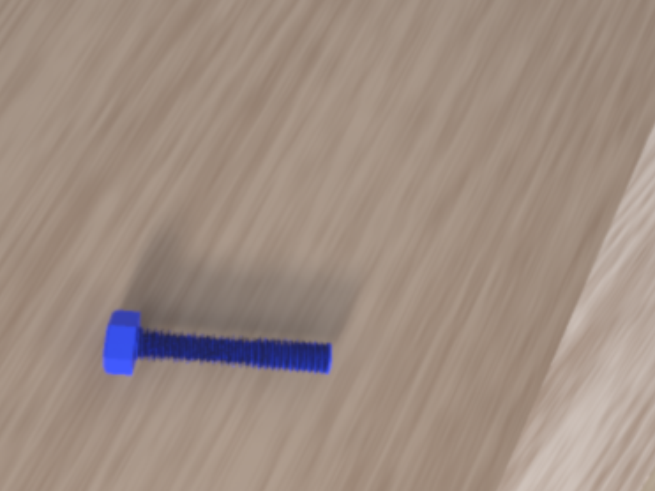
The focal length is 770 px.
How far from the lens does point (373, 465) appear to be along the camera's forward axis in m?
0.29

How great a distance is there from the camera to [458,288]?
0.30 metres

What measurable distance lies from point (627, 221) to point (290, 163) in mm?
145

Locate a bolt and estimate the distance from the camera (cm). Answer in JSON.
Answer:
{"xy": [200, 348], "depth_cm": 27.1}

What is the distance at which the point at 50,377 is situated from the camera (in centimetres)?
27.6

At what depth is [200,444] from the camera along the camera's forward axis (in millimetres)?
281

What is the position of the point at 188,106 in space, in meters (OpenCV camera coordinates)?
(-0.052, -0.052, 0.294)

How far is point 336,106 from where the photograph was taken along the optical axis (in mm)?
303

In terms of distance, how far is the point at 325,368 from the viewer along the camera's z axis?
279mm

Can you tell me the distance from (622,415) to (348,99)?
0.17m

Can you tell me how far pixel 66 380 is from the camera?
0.28 m

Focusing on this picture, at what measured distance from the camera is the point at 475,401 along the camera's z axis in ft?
0.98

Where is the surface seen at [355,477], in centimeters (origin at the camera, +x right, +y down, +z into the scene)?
(1.1, 8.6, 28.7)
